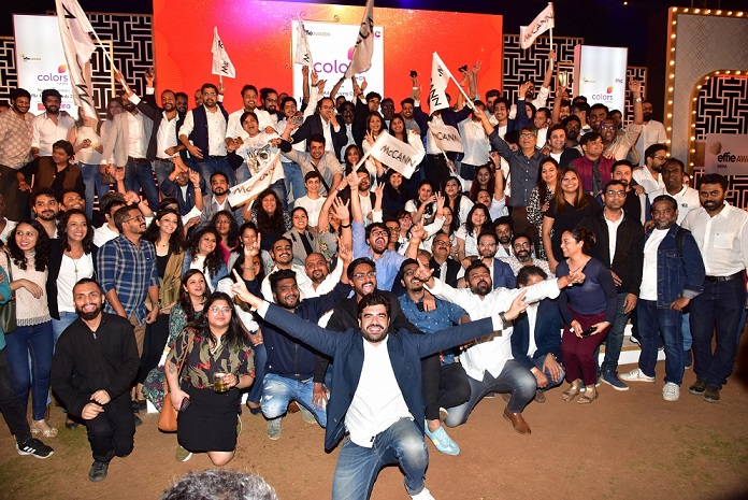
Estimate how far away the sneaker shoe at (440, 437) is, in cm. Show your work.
Edges: (425, 423), (452, 455)
Actual size across the line of sight ≈ 27.2 cm
Size in the image = sqrt((452 - 425)^2 + (455 - 423)^2) = 42 px
Focal length ≈ 500 px
Depth = focal length * actual size / size in the image = 500 * 27.2 / 42 = 323.8 cm
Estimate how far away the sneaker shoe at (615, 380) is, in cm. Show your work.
Edges: (600, 374), (629, 387)
Actual size across the line of sight ≈ 26.7 cm
Size in the image = sqrt((629 - 600)^2 + (387 - 374)^2) = 32 px
Depth = focal length * actual size / size in the image = 500 * 26.7 / 32 = 417.2 cm
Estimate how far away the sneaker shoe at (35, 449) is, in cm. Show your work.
Edges: (16, 444), (54, 451)
Actual size across the line of sight ≈ 25.8 cm
Size in the image = sqrt((54 - 16)^2 + (451 - 444)^2) = 39 px
Depth = focal length * actual size / size in the image = 500 * 25.8 / 39 = 330.8 cm
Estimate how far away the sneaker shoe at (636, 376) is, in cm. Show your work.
Edges: (619, 376), (655, 377)
Actual size across the line of sight ≈ 31.9 cm
Size in the image = sqrt((655 - 619)^2 + (377 - 376)^2) = 36 px
Depth = focal length * actual size / size in the image = 500 * 31.9 / 36 = 443.1 cm
